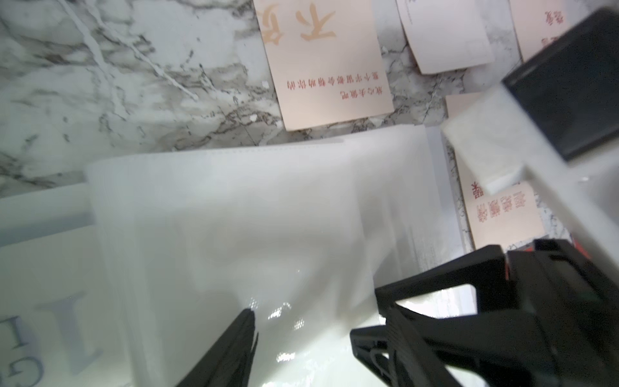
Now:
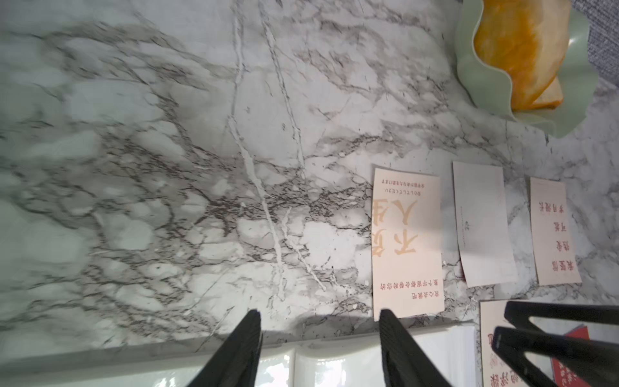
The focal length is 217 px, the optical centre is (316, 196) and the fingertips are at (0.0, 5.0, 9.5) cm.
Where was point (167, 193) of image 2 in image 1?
out of view
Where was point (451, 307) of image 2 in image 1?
[405, 107]
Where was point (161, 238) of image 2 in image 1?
out of view
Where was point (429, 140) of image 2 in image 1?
out of view
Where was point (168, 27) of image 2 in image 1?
out of view
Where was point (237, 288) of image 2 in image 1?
[34, 108]
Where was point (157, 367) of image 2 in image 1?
out of view
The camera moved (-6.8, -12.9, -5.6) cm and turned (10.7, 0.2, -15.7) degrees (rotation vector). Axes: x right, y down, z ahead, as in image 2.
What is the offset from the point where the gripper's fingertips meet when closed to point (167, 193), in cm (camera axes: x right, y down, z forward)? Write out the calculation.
Match in image 1: out of view, so can't triangulate
Depth: about 16.8 cm
Right of the camera = (x - centre x) * depth / focal length = (167 - 316) * 16.8 / 217 = -11.5 cm
Down from the camera = (y - centre y) * depth / focal length = (193 - 196) * 16.8 / 217 = -0.2 cm
Offset = (right, down, depth) - fingertips = (-11.5, -0.2, 16.8) - (0.0, 5.0, 9.5) = (-11.5, -5.2, 7.3) cm
Between the fingers? no
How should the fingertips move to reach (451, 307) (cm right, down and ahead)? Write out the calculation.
Match in image 1: (405, 107)
Lens distortion: small, but non-square pixels can throw off triangulation
Depth: about 24.3 cm
Right of the camera: about 15.2 cm
Down from the camera: about 11.6 cm
Offset = (right, down, depth) - fingertips = (15.2, 11.6, 24.3) - (0.0, 5.0, 9.5) = (15.2, 6.6, 14.8) cm
Between the fingers? no
